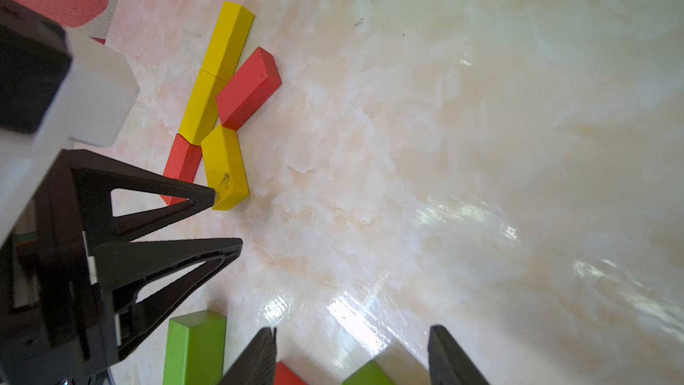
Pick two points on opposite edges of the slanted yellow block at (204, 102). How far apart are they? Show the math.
Real size ~ 6.0 cm
Edge pixels: (191, 143), (214, 76)
Size in pixels = sqrt((214 - 191)**2 + (143 - 76)**2) = 71 px
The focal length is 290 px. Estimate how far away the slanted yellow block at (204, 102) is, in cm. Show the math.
Distance from the camera = focal length * real size / size in pixels = 290 * 6.0 / 71 = 24.5 cm
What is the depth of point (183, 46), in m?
0.323
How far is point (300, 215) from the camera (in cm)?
19.7
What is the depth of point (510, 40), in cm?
13.9
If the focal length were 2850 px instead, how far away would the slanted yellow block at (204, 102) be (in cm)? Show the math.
Distance from the camera = focal length * real size / size in pixels = 2850 * 6.0 / 71 = 240.8 cm
